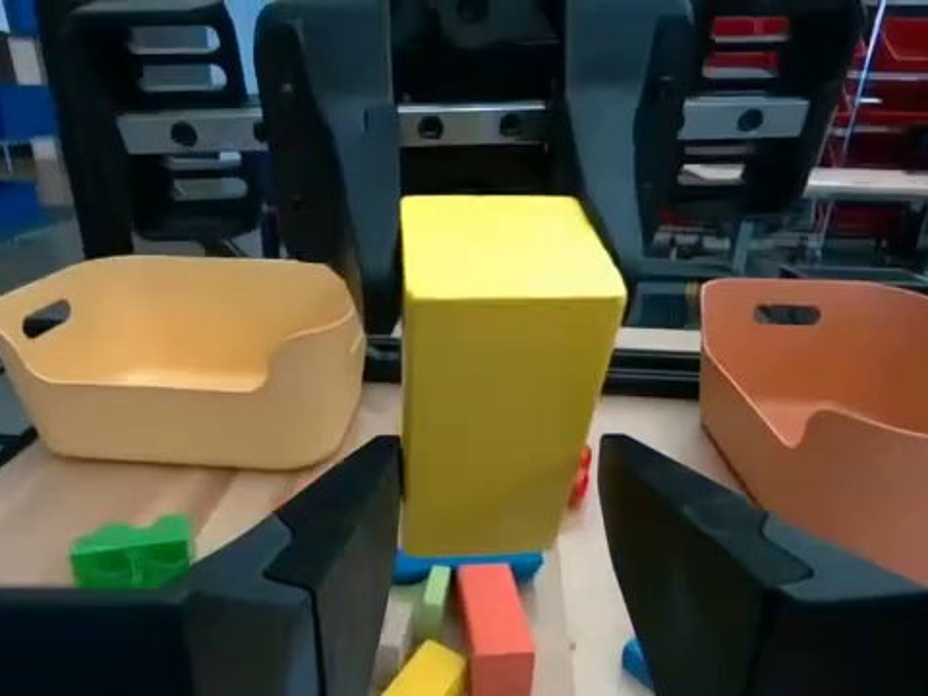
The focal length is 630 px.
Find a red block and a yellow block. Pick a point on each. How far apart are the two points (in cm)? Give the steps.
Red block: at (495, 617), depth ≈ 31.2 cm
Yellow block: at (511, 281), depth ≈ 8.5 cm
Difference across the image ≈ 14.3 cm
Depth difference = 31.2 − 8.5 = 22.7 cm
Straight-line distance = √(difference across the image² + depth difference²) = √(14.3² + 22.7²) = 26.8 cm
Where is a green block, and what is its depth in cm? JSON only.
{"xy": [124, 557], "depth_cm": 35.4}
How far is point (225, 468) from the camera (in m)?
0.479
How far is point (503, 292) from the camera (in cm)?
8.3
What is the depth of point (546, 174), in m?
0.162
